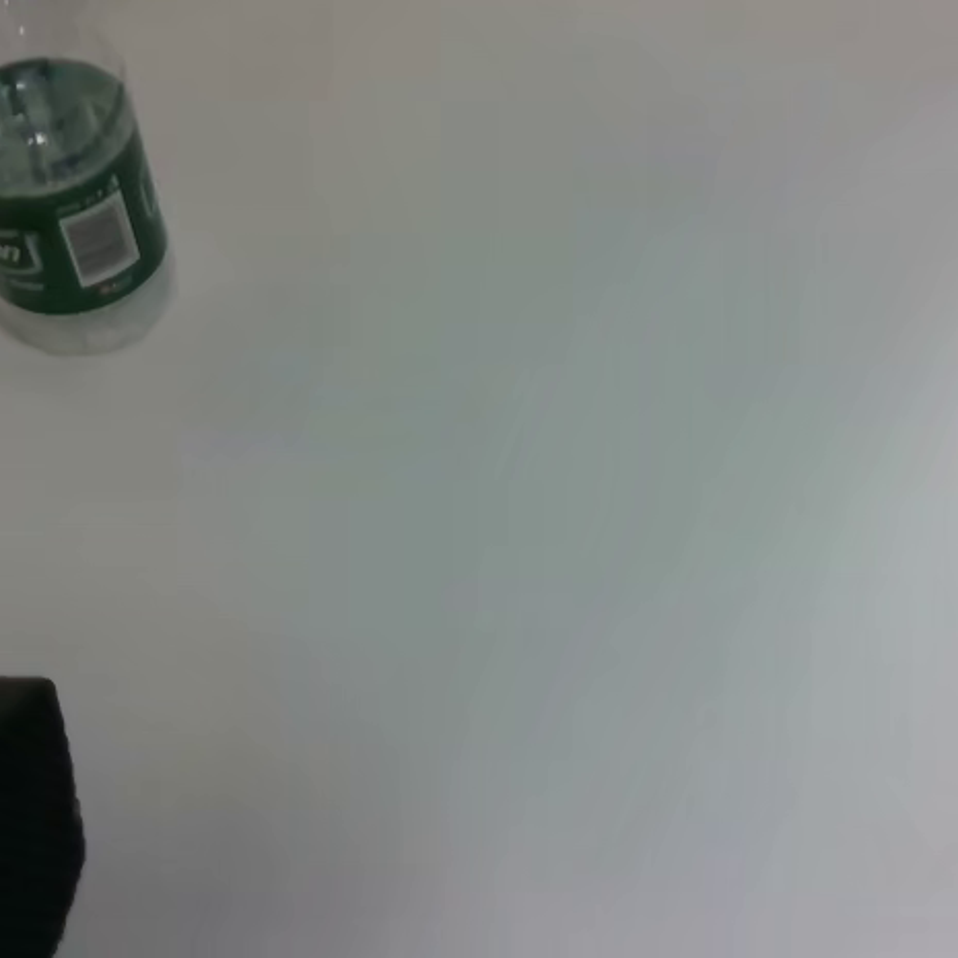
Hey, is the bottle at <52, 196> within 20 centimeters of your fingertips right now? No.
